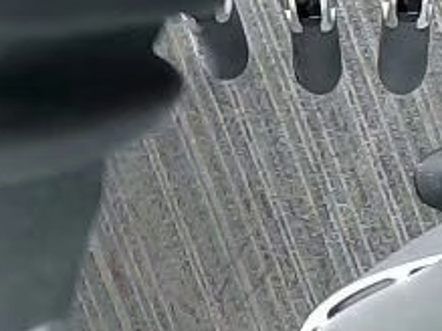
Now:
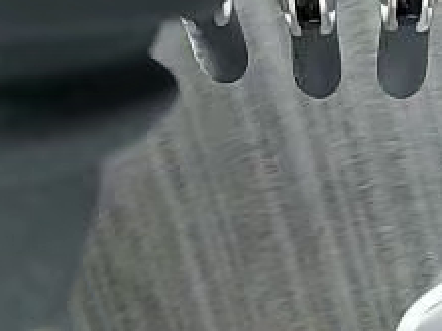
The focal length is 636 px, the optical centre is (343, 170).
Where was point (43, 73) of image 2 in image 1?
on the gripper
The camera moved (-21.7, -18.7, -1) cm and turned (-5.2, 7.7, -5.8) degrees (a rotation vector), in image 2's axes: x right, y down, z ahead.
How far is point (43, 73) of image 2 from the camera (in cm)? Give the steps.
Match in image 1: it moves with the camera, so can't triangulate
Depth: about 5.6 cm
